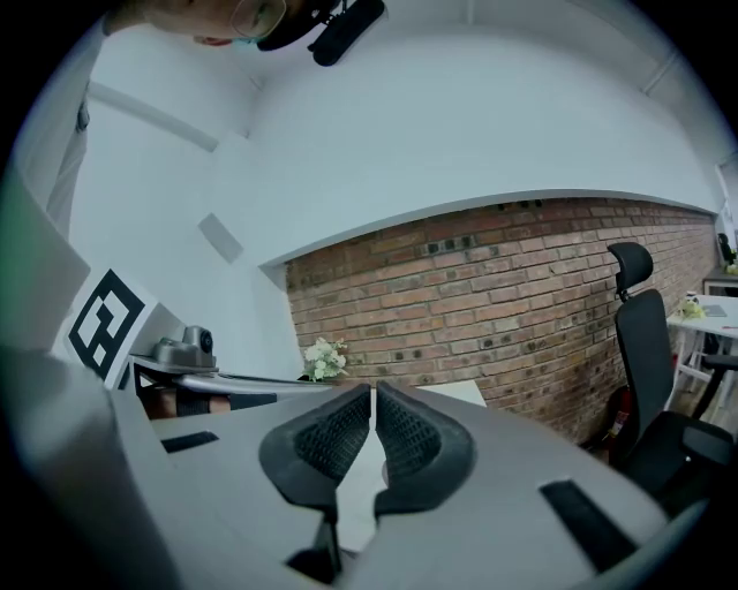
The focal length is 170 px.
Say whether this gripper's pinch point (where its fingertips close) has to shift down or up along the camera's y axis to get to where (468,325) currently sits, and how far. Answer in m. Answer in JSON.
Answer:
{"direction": "down", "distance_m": 0.081}

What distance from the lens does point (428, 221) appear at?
69.9cm

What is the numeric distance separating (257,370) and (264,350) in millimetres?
93

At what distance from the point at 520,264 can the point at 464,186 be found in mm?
402

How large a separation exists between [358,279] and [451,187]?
0.530 meters

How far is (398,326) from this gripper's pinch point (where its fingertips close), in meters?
0.652

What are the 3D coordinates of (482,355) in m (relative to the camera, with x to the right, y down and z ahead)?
(0.467, 0.264, 0.644)

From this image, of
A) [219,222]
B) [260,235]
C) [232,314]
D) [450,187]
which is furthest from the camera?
[260,235]

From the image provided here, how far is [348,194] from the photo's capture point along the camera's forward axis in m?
0.625

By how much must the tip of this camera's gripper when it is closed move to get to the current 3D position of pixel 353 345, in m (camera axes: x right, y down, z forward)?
(-0.081, 0.191, 0.691)

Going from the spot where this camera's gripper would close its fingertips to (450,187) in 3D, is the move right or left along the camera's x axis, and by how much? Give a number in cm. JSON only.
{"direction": "right", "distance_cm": 28.1}

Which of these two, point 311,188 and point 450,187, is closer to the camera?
point 450,187

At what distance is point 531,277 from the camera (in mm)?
584

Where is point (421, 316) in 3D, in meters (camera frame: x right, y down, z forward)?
(0.207, 0.097, 0.714)

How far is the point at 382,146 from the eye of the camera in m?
0.583

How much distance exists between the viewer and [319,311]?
843 millimetres

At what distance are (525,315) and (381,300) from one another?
63.0 centimetres

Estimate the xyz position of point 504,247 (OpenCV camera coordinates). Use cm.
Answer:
(55.2, -19.3, 61.5)

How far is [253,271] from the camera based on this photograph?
730 mm

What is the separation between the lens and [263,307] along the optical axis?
747mm

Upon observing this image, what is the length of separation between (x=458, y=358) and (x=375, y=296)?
1.477 ft

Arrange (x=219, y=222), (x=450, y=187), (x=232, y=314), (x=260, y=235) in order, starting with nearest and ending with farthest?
(x=450, y=187) < (x=219, y=222) < (x=232, y=314) < (x=260, y=235)

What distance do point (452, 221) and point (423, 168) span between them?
0.249 metres

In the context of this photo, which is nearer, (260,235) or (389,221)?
(389,221)

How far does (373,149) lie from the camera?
0.593 m

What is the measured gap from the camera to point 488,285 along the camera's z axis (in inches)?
25.12
